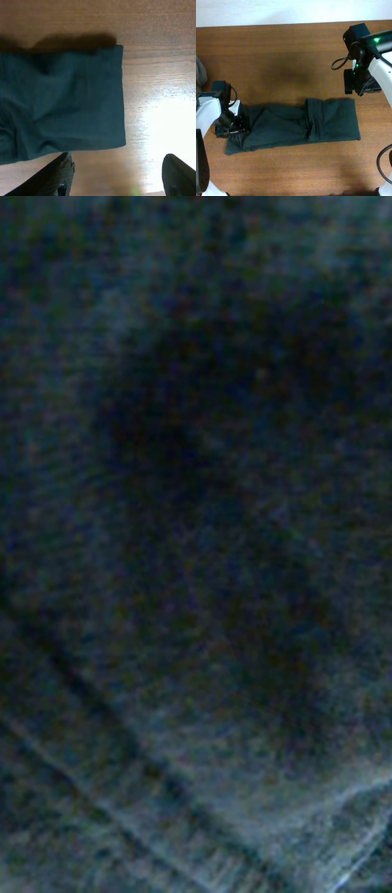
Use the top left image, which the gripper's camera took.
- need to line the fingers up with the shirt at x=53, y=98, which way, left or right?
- Hmm, left.
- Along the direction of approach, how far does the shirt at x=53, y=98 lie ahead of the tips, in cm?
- 14.5 cm more.
